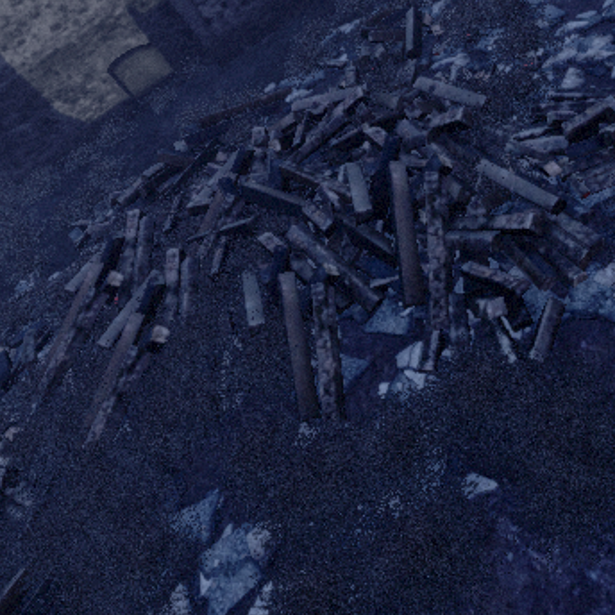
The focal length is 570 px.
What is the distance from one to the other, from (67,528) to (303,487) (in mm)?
3034

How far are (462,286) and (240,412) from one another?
2746mm

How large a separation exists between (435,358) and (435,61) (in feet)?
19.3

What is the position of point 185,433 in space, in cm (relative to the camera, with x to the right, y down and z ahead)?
(-124, 129, 657)

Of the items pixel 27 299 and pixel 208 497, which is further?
pixel 27 299

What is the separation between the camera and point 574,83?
6626mm

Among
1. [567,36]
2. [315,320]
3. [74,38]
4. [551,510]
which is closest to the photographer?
[551,510]

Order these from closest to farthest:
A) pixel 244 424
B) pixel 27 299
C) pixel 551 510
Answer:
pixel 551 510
pixel 244 424
pixel 27 299

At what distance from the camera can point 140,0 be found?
47.0 feet

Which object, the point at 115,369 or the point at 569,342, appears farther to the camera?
the point at 115,369

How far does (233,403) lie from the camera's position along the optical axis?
254 inches

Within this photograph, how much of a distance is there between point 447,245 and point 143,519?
4019mm

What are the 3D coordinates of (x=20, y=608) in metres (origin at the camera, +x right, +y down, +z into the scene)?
(-2.87, 3.04, 6.86)

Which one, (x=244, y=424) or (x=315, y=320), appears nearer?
(x=315, y=320)

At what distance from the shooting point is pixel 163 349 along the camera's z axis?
7.52m

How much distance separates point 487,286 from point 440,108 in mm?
3305

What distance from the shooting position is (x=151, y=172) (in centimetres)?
1123

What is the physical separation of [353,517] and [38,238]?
11258 mm

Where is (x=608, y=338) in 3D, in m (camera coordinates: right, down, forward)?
(2.58, 0.27, 4.63)

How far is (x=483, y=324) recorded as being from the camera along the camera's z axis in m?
5.27

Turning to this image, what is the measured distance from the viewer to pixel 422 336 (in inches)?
222

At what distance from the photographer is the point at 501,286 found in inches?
204

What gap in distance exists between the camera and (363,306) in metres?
6.42
